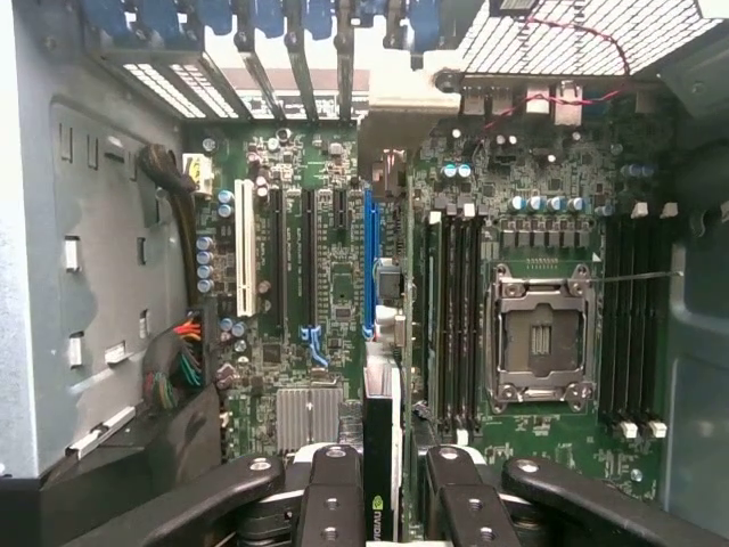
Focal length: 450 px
I'm trying to tell which is farther from the camera, the empty processor socket near [538, 337] or the gpu near [379, 434].
The empty processor socket is deeper.
Could you estimate how far the spot at pixel [684, 455] is from the camera?
It's 298 mm away.
Depth to the spot at pixel [119, 244], please.
Roughly 212 mm from the viewpoint.
How far does the spot at pixel [21, 30] lie from the point of view of this shot?
Maybe 148 mm.
